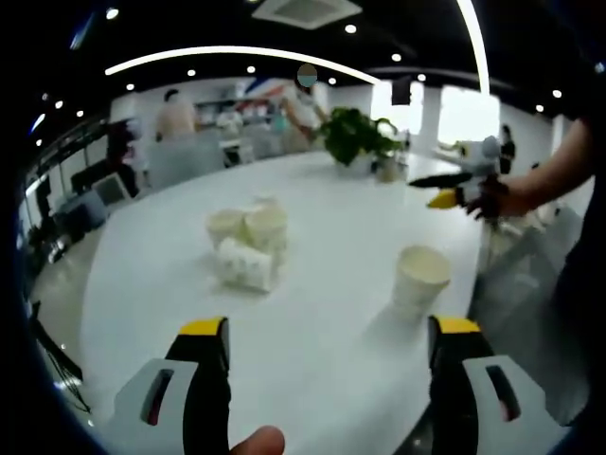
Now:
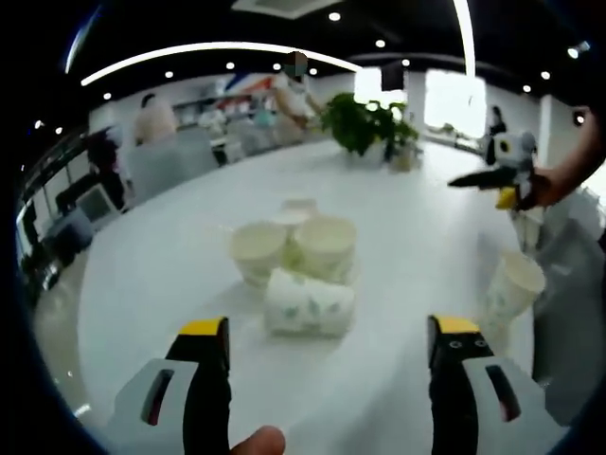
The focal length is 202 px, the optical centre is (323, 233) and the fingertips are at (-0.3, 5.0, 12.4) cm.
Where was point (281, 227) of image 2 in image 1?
[240, 214]
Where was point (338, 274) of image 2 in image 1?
[271, 249]
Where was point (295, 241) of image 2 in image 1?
[247, 224]
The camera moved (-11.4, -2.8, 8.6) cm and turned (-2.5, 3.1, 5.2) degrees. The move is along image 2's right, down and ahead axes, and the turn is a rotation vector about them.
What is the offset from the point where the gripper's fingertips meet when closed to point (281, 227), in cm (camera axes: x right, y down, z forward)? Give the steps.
In image 1: (240, 214)
Lens distortion: too large to triangulate
Depth ~ 24.5 cm
Right of the camera = (x - centre x) * depth / focal length = (281 - 323) * 24.5 / 202 = -5.1 cm
Down from the camera = (y - centre y) * depth / focal length = (227 - 233) * 24.5 / 202 = -0.7 cm
Offset = (right, down, depth) - fingertips = (-5.1, -0.7, 24.5) - (-0.3, 5.0, 12.4) = (-4.8, -5.7, 12.1) cm
Is that point where the fingertips would close? no
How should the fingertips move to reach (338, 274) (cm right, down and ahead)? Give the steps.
In image 1: (271, 249)
Lens distortion: small
Without the rotation = (271, 249) rotated by (2.5, -3.1, -5.2) degrees = (261, 246)
Parallax in x = 261 - 338 = -77 px
Pixels from centre = 261 - 323 = -62 px
Depth = (focal length * move right - pixels from centre * move ahead) / parallax = (202 * (-11.4) - (-62) * 8.6) / (-77) = (-2302.8 - (-533.2)) / (-77) = -1769.6 / (-77) = 23.0 cm
Right of the camera = (x - centre x) * depth / focal length = (338 - 323) * 23.0 / 202 = 1.7 cm
Down from the camera = (y - centre y) * depth / focal length = (274 - 233) * 23.0 / 202 = 4.7 cm
Offset = (right, down, depth) - fingertips = (1.7, 4.7, 23.0) - (-0.3, 5.0, 12.4) = (2.0, -0.3, 10.6) cm
Is that point where the fingertips would close? no
